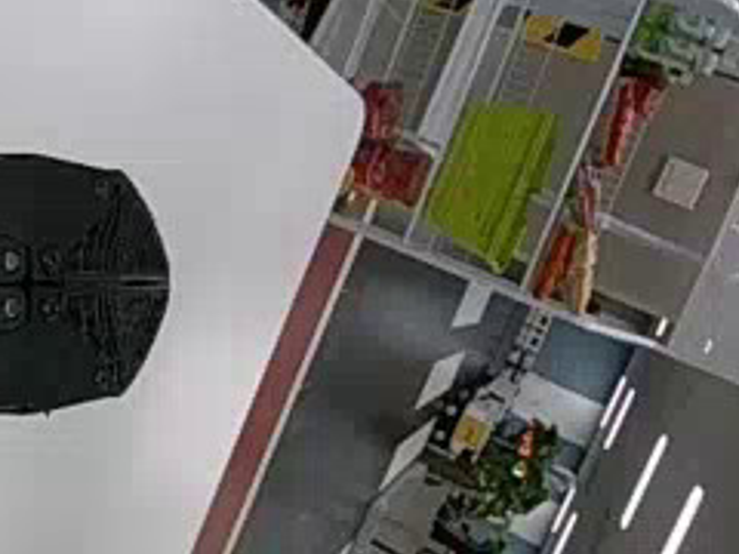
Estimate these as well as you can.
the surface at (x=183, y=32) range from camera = 13.4 inches
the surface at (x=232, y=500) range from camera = 121.7 inches
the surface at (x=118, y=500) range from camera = 18.7 inches
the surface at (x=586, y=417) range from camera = 436.4 inches
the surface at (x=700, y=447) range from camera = 244.6 inches
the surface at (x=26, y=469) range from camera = 14.6 inches
